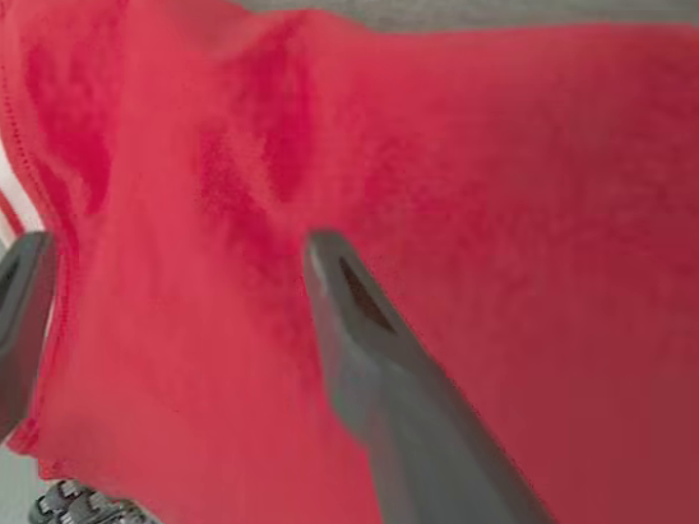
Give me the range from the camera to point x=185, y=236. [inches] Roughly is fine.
Point x=185, y=236 is at a depth of 5 inches.
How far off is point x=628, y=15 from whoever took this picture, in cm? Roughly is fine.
From the lens, point x=628, y=15 is about 12 centimeters away.
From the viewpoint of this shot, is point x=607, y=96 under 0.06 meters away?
No
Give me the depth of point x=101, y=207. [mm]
Measured from the camera, point x=101, y=207 is 151 millimeters away.
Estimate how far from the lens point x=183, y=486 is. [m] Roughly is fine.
Point x=183, y=486 has a depth from the camera of 0.17 meters.
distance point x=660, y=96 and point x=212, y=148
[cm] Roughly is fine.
Point x=660, y=96 and point x=212, y=148 sit about 8 centimeters from each other.
